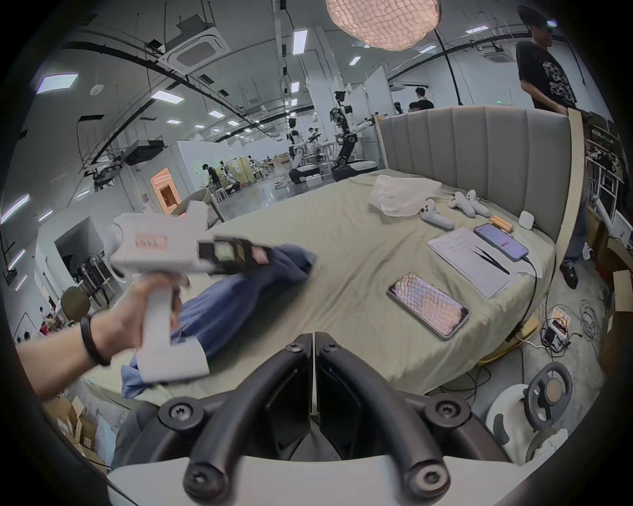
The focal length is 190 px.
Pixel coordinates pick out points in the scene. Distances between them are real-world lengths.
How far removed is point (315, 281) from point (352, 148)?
2.74 meters

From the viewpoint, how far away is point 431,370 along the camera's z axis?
0.21 metres

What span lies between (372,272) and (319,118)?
638.5 centimetres

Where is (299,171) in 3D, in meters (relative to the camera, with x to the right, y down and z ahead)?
(-0.396, -1.842, 3.943)

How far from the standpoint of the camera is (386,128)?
953 millimetres

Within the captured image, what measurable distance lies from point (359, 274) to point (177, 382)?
46.9 cm

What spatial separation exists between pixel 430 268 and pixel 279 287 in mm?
339

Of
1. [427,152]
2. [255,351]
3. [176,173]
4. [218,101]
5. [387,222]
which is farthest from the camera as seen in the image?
[176,173]

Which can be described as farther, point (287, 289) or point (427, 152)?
point (427, 152)

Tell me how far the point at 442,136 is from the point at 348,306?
790 mm

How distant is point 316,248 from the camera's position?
0.55 meters

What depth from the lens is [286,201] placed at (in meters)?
1.13

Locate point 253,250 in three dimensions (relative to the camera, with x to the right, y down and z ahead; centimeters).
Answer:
(-9.2, -0.4, 26.1)

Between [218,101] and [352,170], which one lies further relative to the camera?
[218,101]

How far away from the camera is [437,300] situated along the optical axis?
0.915 feet

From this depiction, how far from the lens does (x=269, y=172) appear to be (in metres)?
6.90

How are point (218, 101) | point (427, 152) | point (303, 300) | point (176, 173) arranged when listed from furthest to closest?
point (176, 173) > point (218, 101) > point (427, 152) > point (303, 300)

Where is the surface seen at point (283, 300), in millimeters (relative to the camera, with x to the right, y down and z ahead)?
(-74, 105, 401)

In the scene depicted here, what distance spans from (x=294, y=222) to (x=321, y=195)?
0.34 meters

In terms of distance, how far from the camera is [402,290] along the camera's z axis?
32.7cm

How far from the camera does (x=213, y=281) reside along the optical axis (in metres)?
0.55

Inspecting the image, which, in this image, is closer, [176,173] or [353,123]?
[353,123]

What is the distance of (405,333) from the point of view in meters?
0.26
